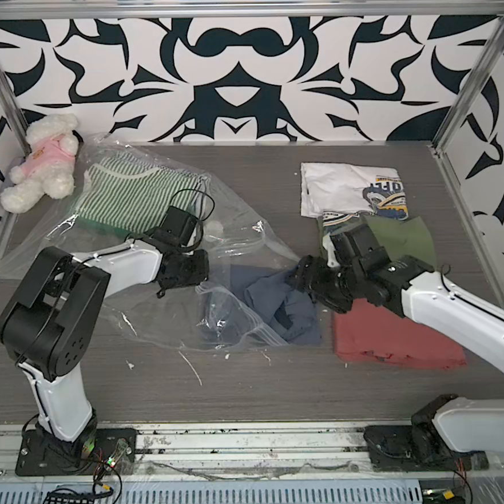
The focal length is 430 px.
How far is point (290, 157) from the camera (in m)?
1.26
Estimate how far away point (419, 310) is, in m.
0.58
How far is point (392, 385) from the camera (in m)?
0.83
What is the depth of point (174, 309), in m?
0.88
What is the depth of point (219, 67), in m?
1.09
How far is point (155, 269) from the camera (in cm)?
68.5
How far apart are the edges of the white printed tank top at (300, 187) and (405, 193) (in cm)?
25.8
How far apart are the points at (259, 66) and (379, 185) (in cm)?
42.8
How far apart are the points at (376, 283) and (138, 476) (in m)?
0.51
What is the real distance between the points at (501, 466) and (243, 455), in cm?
43.8
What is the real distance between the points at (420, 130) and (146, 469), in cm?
107.7
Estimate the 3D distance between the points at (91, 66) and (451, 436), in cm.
102.6
